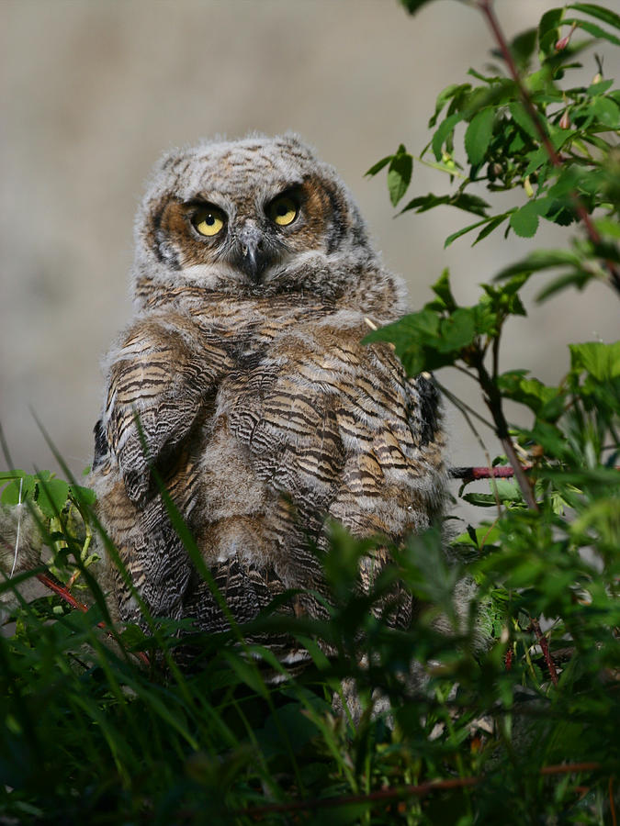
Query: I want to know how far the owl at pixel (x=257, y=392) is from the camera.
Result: 82.5 cm
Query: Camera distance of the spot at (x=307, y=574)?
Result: 78.7 cm
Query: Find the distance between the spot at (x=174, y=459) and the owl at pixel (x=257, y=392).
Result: 7.2 cm
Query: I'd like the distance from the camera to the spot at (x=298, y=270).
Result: 99.9 cm
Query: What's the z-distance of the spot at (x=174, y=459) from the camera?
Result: 81.7 cm
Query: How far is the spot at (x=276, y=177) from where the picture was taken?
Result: 103.3 cm
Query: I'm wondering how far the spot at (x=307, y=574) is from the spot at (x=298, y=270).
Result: 30.8 cm
